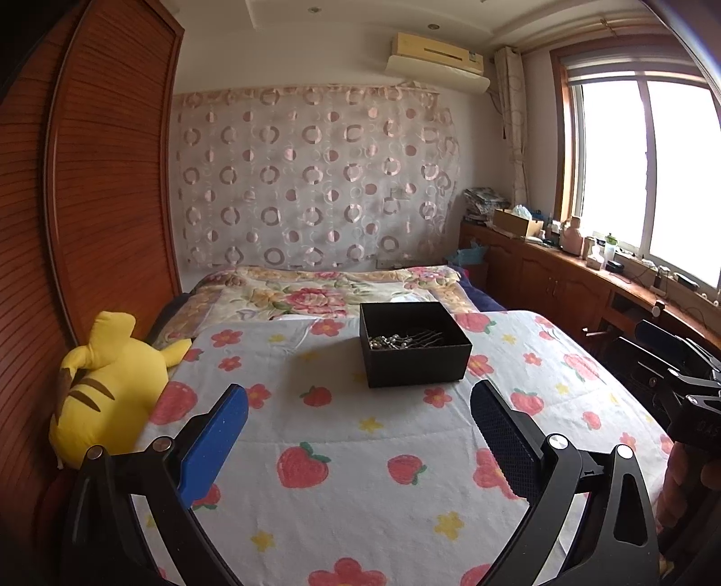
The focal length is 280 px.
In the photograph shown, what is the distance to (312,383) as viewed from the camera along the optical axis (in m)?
0.336

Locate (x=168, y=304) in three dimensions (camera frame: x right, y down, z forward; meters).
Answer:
(-0.879, -0.012, 1.050)

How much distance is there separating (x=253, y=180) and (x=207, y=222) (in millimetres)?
495

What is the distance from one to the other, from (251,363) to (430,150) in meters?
2.201

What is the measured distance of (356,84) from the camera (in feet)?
5.388

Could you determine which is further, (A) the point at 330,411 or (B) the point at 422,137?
(B) the point at 422,137

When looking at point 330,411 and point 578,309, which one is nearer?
point 330,411

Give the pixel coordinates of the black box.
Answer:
(412, 344)

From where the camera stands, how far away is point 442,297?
1266mm

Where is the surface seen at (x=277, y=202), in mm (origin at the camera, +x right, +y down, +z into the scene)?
(-626, -793, 1938)

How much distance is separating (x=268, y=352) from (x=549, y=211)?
7.222 feet

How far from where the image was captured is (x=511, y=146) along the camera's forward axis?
174.4 cm

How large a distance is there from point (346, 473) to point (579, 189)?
2.311m

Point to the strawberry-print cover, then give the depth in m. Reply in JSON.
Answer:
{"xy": [350, 432], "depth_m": 0.267}

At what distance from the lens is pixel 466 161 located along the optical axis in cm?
205.0

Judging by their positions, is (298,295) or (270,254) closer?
(298,295)

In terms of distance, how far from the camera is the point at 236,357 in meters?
0.375

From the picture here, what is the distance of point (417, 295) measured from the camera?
1.286m

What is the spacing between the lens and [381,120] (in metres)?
1.798
